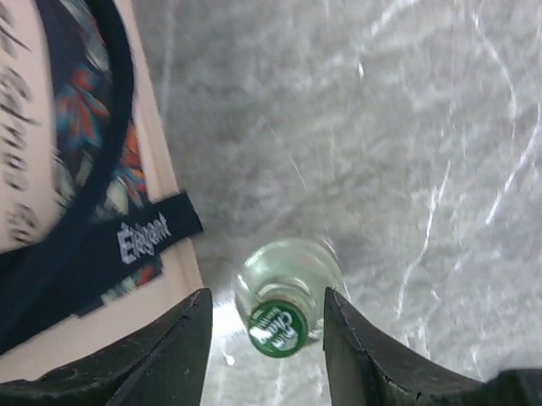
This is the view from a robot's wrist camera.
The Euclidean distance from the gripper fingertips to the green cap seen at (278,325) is 4 centimetres.
